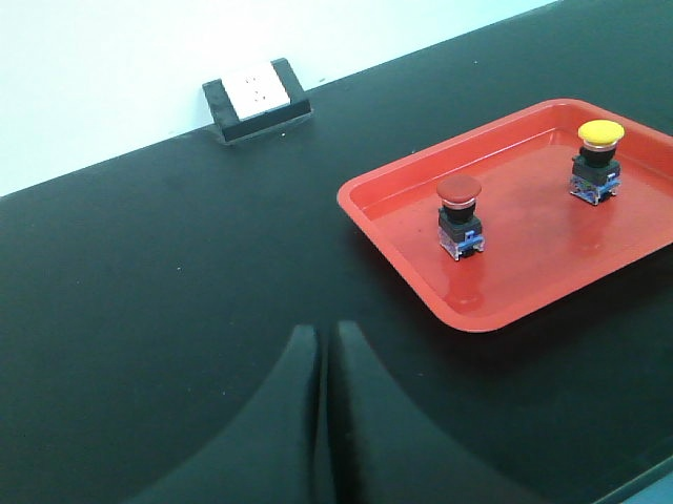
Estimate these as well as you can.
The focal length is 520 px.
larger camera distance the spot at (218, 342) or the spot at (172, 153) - the spot at (172, 153)
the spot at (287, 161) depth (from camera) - 72.5 centimetres
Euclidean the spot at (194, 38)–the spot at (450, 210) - 53.0 centimetres
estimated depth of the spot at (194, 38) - 79.7 centimetres
